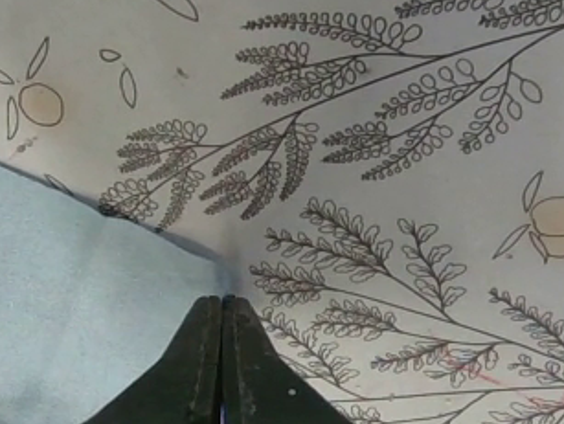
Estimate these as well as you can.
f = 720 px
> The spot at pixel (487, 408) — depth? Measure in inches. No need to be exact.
It's 6 inches away.
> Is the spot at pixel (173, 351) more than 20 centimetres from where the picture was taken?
No.
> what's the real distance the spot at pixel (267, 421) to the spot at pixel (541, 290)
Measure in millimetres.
~80 millimetres
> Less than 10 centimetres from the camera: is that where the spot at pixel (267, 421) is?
Yes.
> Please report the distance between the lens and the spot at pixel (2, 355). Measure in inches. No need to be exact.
Depth: 7 inches.
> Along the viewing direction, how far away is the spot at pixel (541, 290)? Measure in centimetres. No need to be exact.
Its depth is about 14 centimetres.
